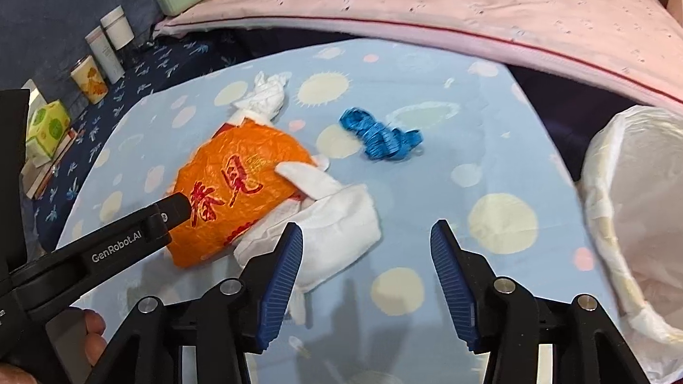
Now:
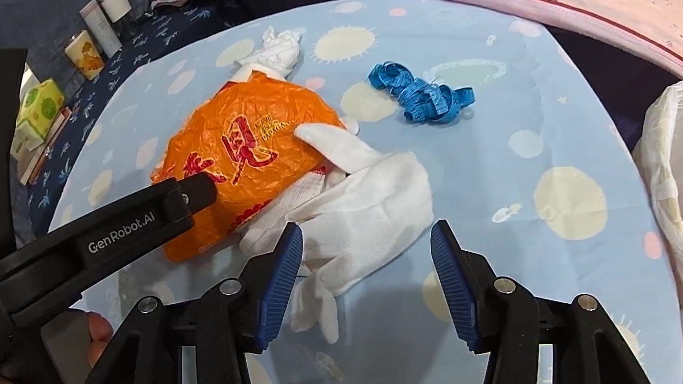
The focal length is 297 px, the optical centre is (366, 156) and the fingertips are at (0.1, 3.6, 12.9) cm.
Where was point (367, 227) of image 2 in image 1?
[327, 240]
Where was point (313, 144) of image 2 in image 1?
[289, 178]
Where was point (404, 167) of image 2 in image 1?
[356, 195]
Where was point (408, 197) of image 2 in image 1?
[357, 218]
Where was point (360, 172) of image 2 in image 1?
[324, 199]
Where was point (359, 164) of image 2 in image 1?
[324, 192]
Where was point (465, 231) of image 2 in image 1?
[411, 245]
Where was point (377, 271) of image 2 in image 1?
[337, 274]
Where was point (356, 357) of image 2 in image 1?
[321, 340]
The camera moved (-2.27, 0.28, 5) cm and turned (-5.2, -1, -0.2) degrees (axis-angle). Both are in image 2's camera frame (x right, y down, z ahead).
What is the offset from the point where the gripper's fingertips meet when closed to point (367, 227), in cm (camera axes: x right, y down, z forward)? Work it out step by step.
Match in image 1: (327, 240)
Lens distortion: too large to triangulate
Depth ≈ 13.8 cm
Right of the camera = (x - centre x) · depth / focal length = (367 - 366) · 13.8 / 297 = 0.0 cm
Down from the camera = (y - centre y) · depth / focal length = (227 - 156) · 13.8 / 297 = 3.3 cm
Offset = (right, down, depth) - fingertips = (0.0, 3.3, 13.8) - (0.1, 3.6, 12.9) = (-0.1, -0.3, 0.9) cm
Between the fingers? maybe
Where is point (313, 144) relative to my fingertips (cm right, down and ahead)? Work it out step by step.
Match in image 1: (289, 178)
Lens distortion: too large to triangulate
Depth ≈ 15.3 cm
Right of the camera = (x - centre x) · depth / focal length = (313 - 366) · 15.3 / 297 = -2.7 cm
Down from the camera = (y - centre y) · depth / focal length = (144 - 156) · 15.3 / 297 = -0.6 cm
Offset = (right, down, depth) - fingertips = (-2.7, -0.6, 15.3) - (0.1, 3.6, 12.9) = (-2.8, -4.2, 2.4) cm
Between the fingers? no
